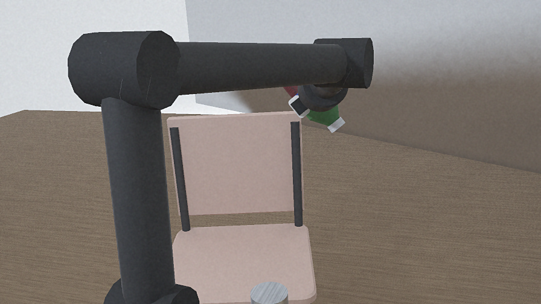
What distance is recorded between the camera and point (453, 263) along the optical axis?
2129 millimetres

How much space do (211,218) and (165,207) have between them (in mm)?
2335

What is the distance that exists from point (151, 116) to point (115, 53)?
2.21 inches

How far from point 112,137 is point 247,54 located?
14.9 cm

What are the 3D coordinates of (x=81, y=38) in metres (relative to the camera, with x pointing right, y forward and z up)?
(-0.149, 0.372, 0.090)

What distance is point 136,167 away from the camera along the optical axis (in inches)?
14.87

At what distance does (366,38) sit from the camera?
22.09 inches

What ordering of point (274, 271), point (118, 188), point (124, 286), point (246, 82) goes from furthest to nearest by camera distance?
point (274, 271) > point (246, 82) > point (124, 286) > point (118, 188)

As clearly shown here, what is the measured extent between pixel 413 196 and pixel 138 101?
267.7 cm

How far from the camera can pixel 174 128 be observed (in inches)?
57.71

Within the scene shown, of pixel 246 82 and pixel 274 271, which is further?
pixel 274 271

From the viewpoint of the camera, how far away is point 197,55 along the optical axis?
402 mm

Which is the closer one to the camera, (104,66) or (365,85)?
(104,66)

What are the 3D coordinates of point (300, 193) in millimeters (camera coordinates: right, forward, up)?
(100, 1536, -137)

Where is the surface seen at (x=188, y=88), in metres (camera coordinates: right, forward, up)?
(-0.071, 0.406, 0.054)

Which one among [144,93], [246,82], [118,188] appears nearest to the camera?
[144,93]

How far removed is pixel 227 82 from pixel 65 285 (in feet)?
6.645

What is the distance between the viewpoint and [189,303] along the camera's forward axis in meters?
0.434

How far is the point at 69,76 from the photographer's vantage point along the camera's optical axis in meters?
0.366

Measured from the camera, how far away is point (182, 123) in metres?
1.473

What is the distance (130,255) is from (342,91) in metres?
0.430

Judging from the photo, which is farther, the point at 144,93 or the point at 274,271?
the point at 274,271

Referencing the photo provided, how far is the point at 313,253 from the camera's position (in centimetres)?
228.1
